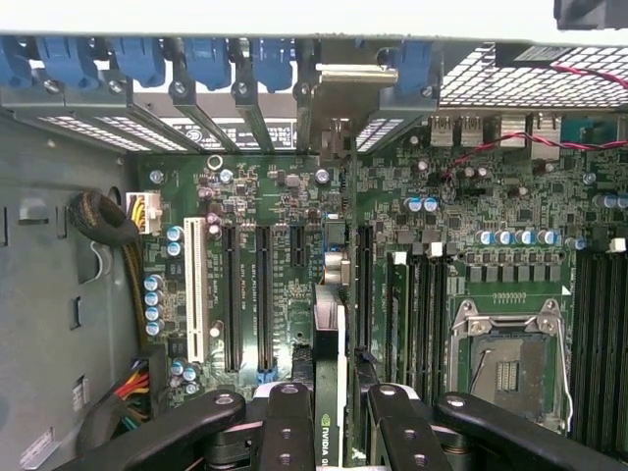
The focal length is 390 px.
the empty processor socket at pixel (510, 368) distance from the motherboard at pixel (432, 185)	13.0 centimeters
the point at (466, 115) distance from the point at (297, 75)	13.0 centimeters
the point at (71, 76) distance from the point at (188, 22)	5.4 centimeters
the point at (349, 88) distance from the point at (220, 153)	13.1 centimeters
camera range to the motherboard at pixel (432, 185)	24.0 centimeters
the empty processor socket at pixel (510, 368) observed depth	25.0 centimeters
